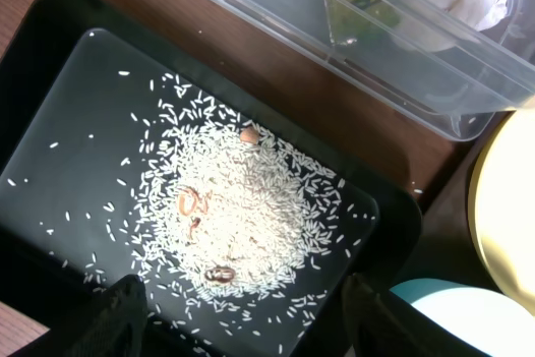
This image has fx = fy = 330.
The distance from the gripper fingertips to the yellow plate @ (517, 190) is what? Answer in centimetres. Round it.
25 cm
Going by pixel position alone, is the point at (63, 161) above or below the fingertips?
above
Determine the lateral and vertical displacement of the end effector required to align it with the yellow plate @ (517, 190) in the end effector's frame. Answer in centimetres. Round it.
20 cm to the right and 4 cm down
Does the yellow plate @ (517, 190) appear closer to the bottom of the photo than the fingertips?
no
